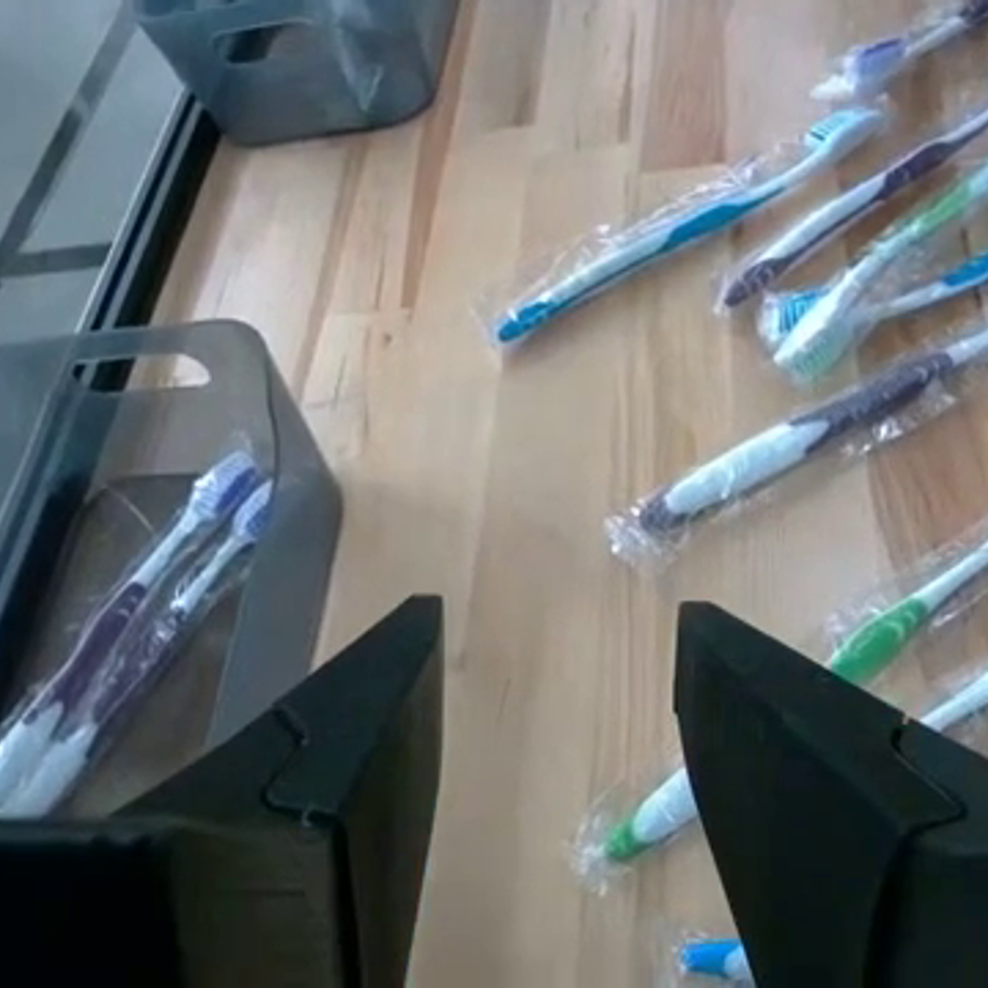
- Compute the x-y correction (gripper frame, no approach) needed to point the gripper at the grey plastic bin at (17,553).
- Left by 0.201 m and down by 0.087 m.
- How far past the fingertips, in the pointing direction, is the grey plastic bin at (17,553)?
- Approximately 0.233 m.
